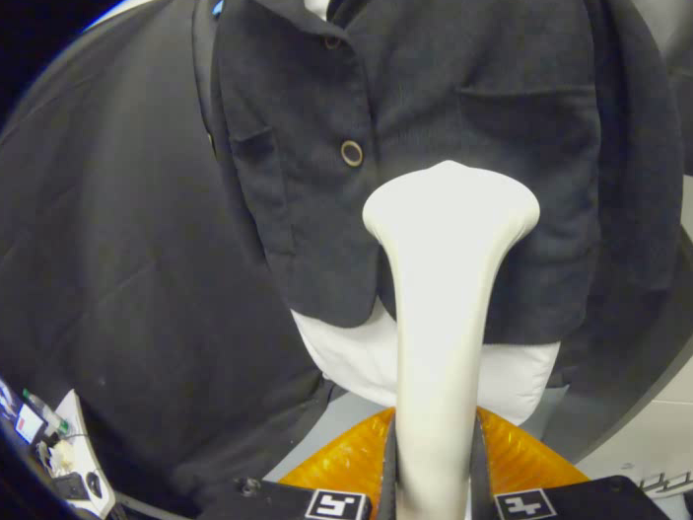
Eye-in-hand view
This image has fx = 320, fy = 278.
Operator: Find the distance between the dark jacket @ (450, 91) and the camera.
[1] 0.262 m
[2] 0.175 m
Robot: 2
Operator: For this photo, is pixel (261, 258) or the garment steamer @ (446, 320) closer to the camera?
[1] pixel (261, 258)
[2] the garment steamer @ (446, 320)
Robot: 2
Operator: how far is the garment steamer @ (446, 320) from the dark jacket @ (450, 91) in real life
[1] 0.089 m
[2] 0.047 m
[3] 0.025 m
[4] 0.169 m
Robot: 4
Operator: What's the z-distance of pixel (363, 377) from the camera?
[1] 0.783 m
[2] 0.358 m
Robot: 2
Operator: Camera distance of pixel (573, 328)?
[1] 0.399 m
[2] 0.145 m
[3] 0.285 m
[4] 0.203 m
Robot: 4
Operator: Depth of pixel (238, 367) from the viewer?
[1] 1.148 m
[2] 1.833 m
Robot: 1
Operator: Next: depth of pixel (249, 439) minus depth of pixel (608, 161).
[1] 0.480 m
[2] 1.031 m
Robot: 2
